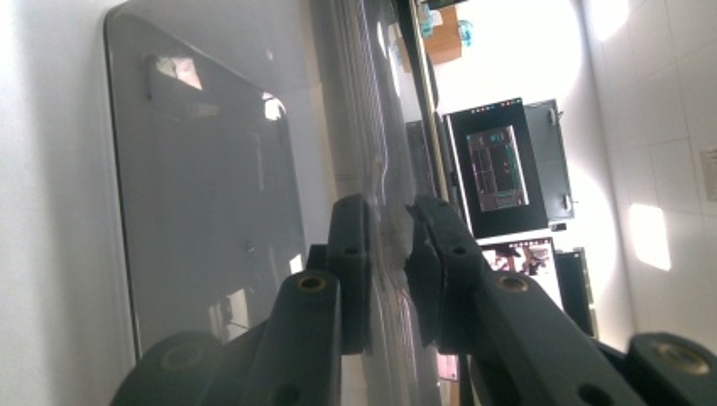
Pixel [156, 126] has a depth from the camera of 167 mm.
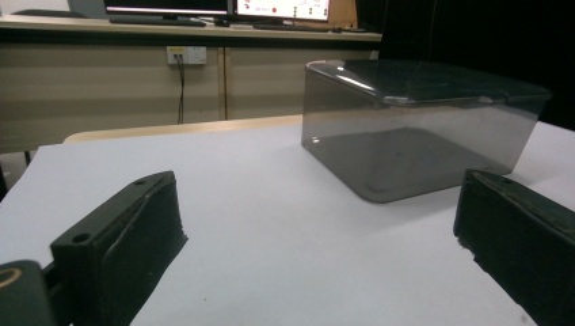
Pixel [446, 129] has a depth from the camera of 266 mm.
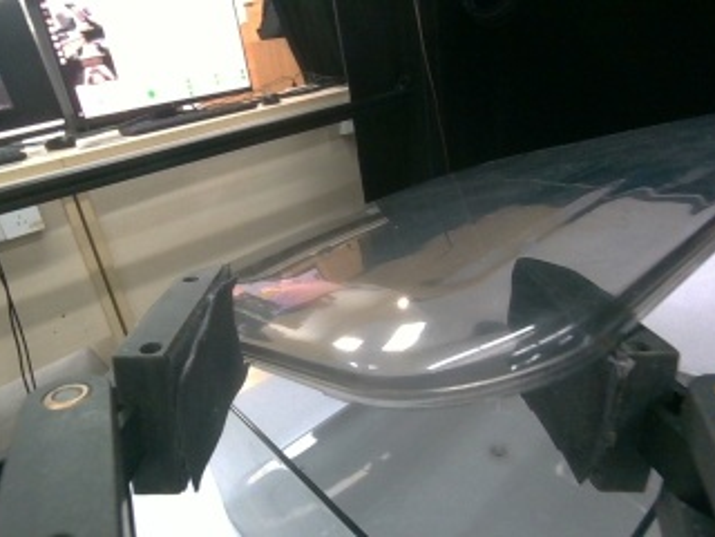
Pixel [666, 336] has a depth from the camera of 300 mm.
